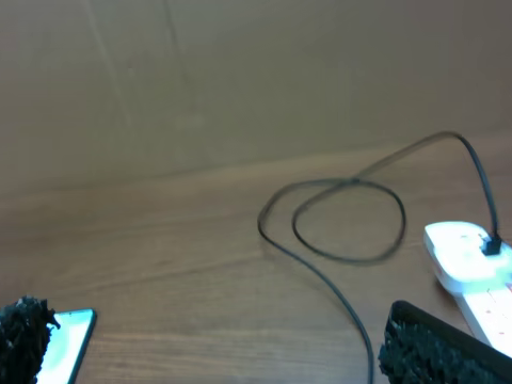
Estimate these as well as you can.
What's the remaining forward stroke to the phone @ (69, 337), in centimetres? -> Around 25 centimetres forward.
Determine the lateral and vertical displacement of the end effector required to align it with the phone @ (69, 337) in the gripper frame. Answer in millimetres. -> Move the gripper 195 millimetres left and 285 millimetres down.
